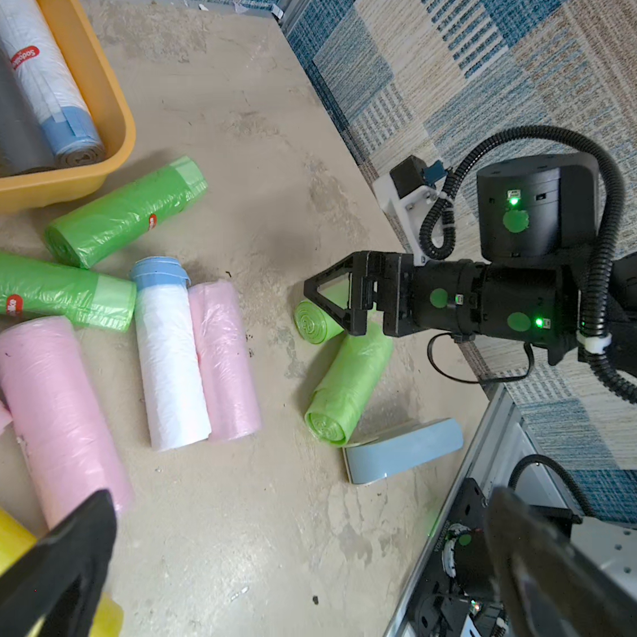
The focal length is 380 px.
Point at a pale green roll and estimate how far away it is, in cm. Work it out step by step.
Location: (341, 393)
Opposite edges: (328, 371), (371, 393)
Size in pixels = sqrt((371 - 328)^2 + (393 - 371)^2) = 48 px
Physical size ≈ 5.1 cm
Depth = focal length * physical size / size in pixels = 380 * 5.1 / 48 = 40.4 cm
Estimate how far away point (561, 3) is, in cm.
43.8
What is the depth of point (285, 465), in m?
0.369
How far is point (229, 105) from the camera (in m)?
0.489
